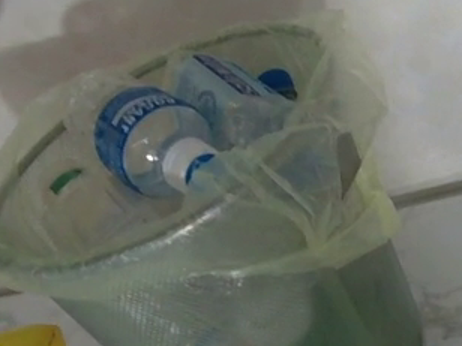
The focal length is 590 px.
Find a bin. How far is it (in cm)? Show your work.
Location: (255, 300)
Edge pixels: (35, 291), (390, 234)
Size in pixels = √((390 - 35)² + (291 - 234)²) = 360 px
True size ≈ 21.7 cm
Distance from the camera = focal length · true size / size in pixels = 590 · 21.7 / 360 = 35.6 cm
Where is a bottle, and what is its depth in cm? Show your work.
Location: (144, 134)
Edge pixels: (109, 172), (169, 95)
Size in pixels = √((169 - 109)² + (172 - 95)²) = 98 px
True size ≈ 5.9 cm
Distance from the camera = focal length · true size / size in pixels = 590 · 5.9 / 98 = 35.5 cm
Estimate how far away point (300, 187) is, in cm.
30.9
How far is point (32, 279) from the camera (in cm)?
31.8
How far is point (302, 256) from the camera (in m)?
0.331
